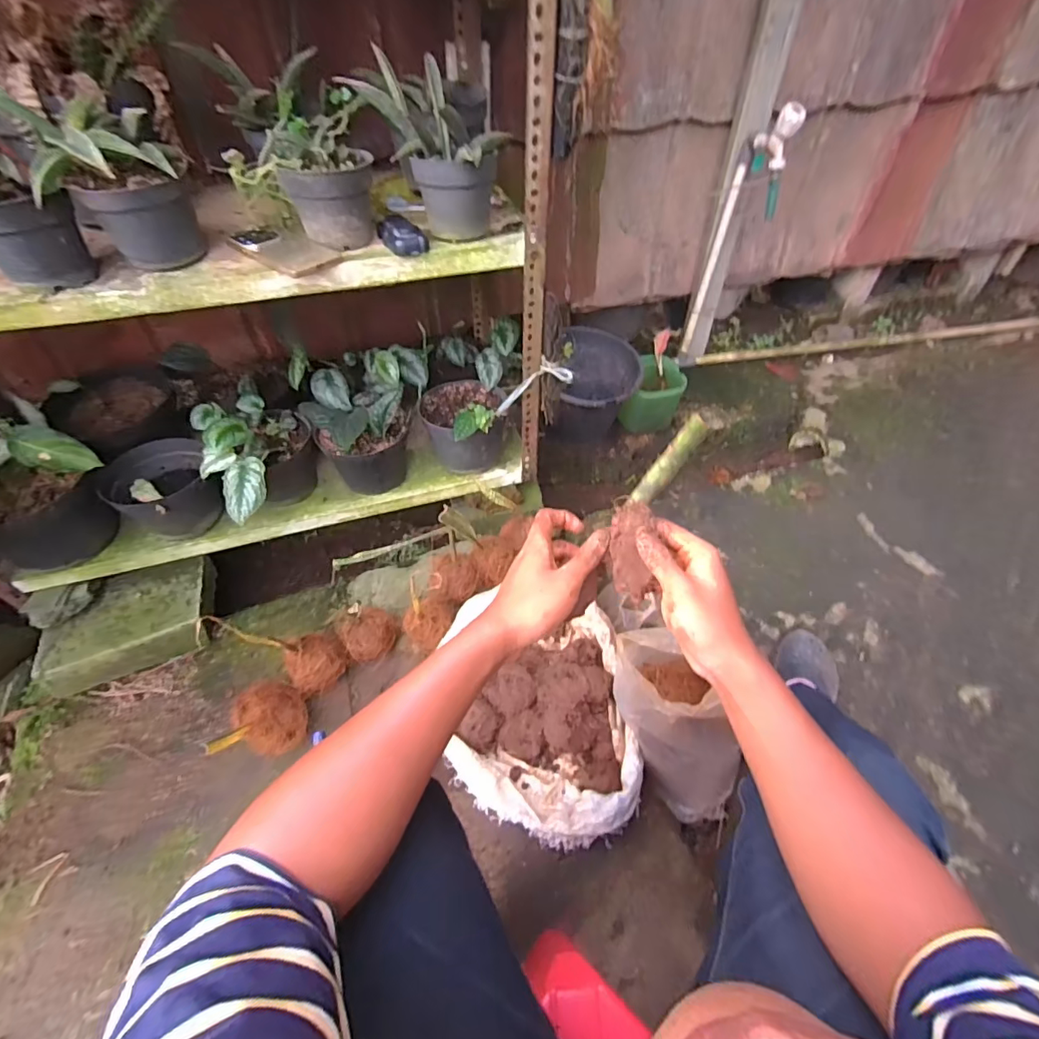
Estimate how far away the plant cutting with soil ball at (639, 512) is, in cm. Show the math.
Edge pixels: (695, 413), (629, 603)
Actual size ≈ 18.8 cm
Size in pixels = sqrt((695 - 629)^2 + (603 - 413)^2) = 201 px
Focal length ≈ 500 px
Depth = focal length * actual size / size in pixels = 500 * 18.8 / 201 = 46.8 cm
